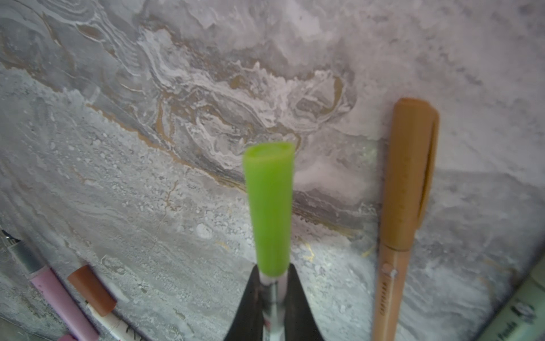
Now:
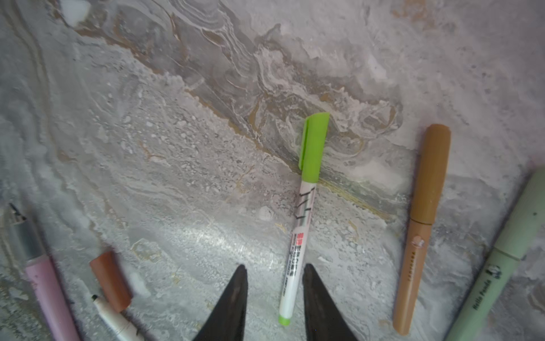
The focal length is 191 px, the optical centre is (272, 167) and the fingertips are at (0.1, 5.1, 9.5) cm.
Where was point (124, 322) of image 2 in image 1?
[114, 321]
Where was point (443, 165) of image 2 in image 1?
[425, 165]
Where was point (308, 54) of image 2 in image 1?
[200, 22]
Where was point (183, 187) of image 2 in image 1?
[120, 207]
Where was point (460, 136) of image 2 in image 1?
[465, 106]
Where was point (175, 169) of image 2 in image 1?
[108, 190]
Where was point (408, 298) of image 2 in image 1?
[385, 332]
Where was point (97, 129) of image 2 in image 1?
[35, 158]
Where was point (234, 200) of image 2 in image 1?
[169, 218]
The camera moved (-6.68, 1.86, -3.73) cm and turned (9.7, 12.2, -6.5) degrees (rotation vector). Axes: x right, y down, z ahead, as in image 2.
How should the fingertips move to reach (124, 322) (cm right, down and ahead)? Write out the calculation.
Same point in image 1: (114, 321)
Lens distortion: small
With the camera's turn undone = (114, 321) rotated by (-9.7, -12.2, 6.5) degrees = (-49, 412)
Shift in x = -49 - 124 = -173 px
Pixels from centre = -49 - 272 = -321 px
Depth = (focal length × move right - pixels from centre × move ahead) / shift = (191 × (-6.68) - (-321) × (-3.73)) / (-173) = (-1275.88 - 1197.33) / (-173) = -2473.21 / (-173) = 14.3 cm
Right of the camera ≈ -11.1 cm
Down from the camera ≈ 10.8 cm
From the fingertips = (right, down, depth) - fingertips = (-11.1, 10.8, 14.3) - (0.1, 5.1, 9.5) = (-11.2, 5.7, 4.8) cm
If I closed now, would that point be between the fingertips? no
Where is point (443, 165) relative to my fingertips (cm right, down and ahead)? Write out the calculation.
Same point in image 1: (425, 165)
Lens distortion: small
With the camera's turn undone = (425, 165) rotated by (-9.7, -12.2, 6.5) degrees = (367, 209)
Shift in x = 367 - 443 = -76 px
Pixels from centre = 367 - 272 = 95 px
Depth = (focal length × move right - pixels from centre × move ahead) / shift = (191 × (-6.68) - 95 × (-3.73)) / (-76) = (-1275.88 - (-354.35)) / (-76) = -921.53 / (-76) = 12.1 cm
Right of the camera = (x - centre x) × depth / focal length = (443 - 272) × 12.1 / 191 = 10.8 cm
Down from the camera = (y - centre y) × depth / focal length = (165 - 167) × 12.1 / 191 = -0.1 cm
From the fingertips = (right, down, depth) - fingertips = (10.8, -0.1, 12.1) - (0.1, 5.1, 9.5) = (10.7, -5.2, 2.6) cm
If I closed now, would that point be between the fingertips? no
